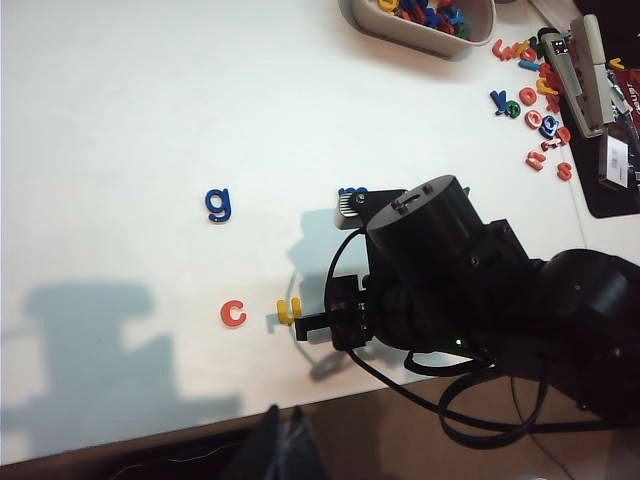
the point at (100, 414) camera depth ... 37.0 centimeters.
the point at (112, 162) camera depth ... 41.8 centimeters.
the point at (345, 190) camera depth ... 49.0 centimeters.
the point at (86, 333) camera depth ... 37.9 centimeters.
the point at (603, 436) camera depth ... 149.3 centimeters.
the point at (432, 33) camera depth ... 52.8 centimeters.
